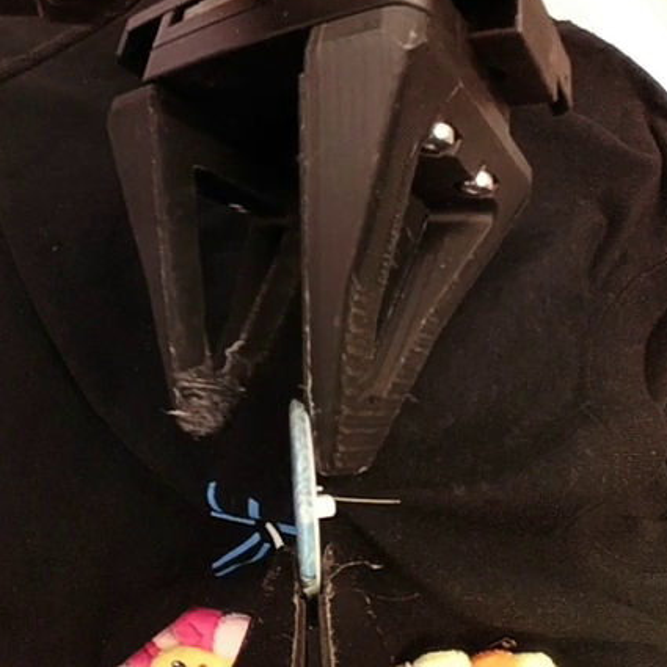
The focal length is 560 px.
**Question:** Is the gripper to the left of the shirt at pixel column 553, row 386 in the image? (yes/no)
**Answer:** yes

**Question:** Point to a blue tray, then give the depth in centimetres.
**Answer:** no blue tray visible

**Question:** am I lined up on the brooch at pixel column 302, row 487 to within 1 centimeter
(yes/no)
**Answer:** no

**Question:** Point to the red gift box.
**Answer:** no red gift box visible

